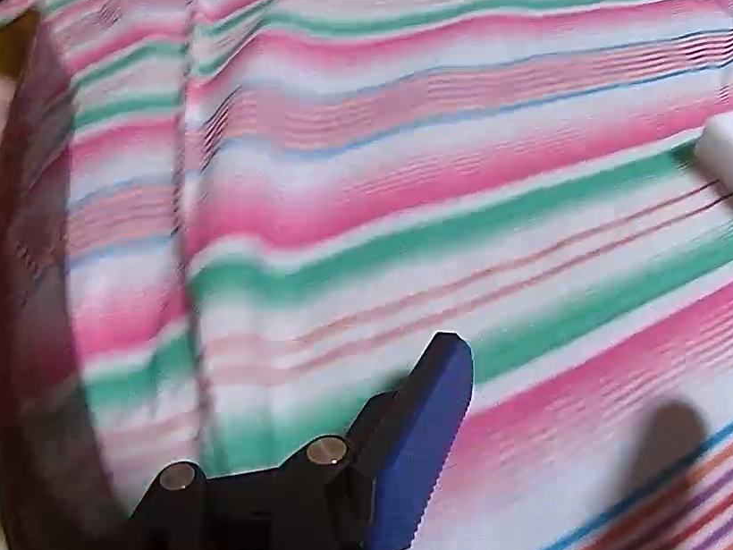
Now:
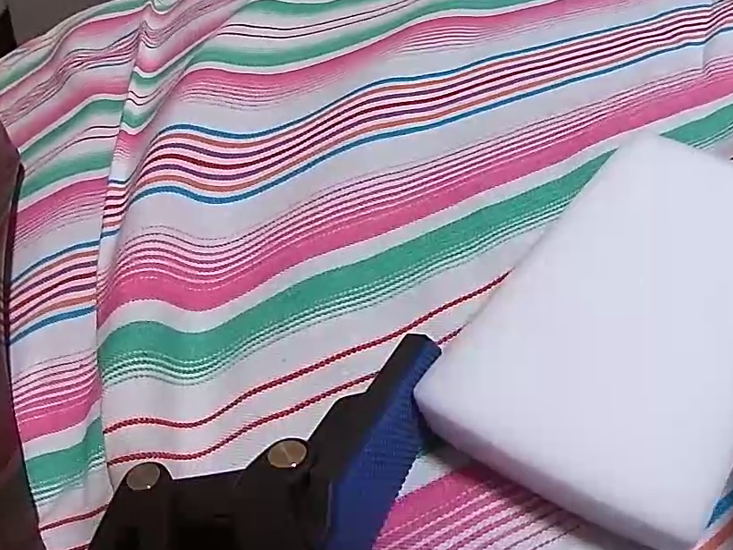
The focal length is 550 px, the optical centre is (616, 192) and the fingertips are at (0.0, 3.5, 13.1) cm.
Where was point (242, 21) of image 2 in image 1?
out of view
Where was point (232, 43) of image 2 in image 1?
[298, 7]
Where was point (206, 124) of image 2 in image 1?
[281, 82]
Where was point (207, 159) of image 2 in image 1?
[285, 114]
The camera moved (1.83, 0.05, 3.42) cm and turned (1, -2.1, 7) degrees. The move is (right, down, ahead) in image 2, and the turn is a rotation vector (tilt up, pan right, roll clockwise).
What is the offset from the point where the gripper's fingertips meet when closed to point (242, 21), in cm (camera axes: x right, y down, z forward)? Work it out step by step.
Match in image 1: out of view, so can't triangulate
Depth ≈ 20.4 cm
Right of the camera ≈ -17.4 cm
Down from the camera ≈ -7.9 cm
From the fingertips = (right, down, depth) − fingertips = (-17.4, -7.9, 20.4) − (0.0, 3.5, 13.1) = (-17.4, -11.4, 7.3) cm
Between the fingers? no
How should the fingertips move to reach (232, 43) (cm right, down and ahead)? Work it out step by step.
Match in image 1: (298, 7)
Lens distortion: too large to triangulate
Depth ≈ 19.1 cm
Right of the camera ≈ -16.8 cm
Down from the camera ≈ -6.5 cm
From the fingertips = (right, down, depth) − fingertips = (-16.8, -6.5, 19.1) − (0.0, 3.5, 13.1) = (-16.8, -10.0, 6.0) cm
Between the fingers? no
